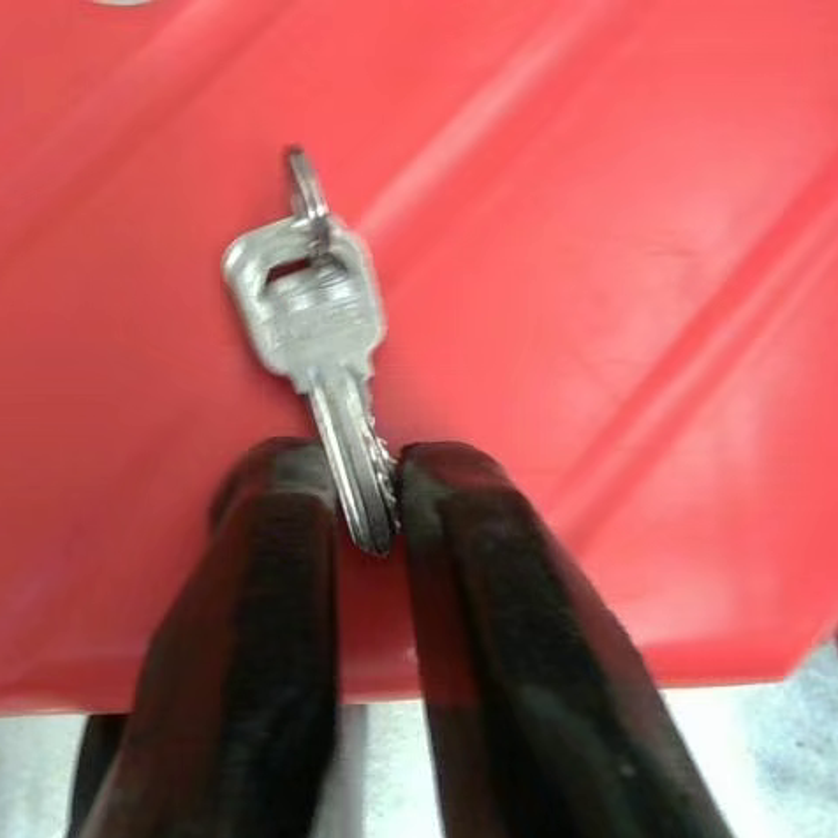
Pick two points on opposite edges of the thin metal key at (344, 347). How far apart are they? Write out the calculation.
True span ≈ 1.6 cm
Opposite edges: (279, 374), (384, 332)
Apparent span = √((384 - 279)² + (374 - 332)²) = 113 px
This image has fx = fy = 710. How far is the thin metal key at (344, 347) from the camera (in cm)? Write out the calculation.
Depth = focal length · true span / apparent span = 710 · 1.6 / 113 = 10.1 cm
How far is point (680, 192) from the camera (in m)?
0.116
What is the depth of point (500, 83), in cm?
11.6
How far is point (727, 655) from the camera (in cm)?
10.5
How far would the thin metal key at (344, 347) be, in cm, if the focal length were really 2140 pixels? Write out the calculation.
Depth = focal length · true span / apparent span = 2140 · 1.6 / 113 = 30.3 cm
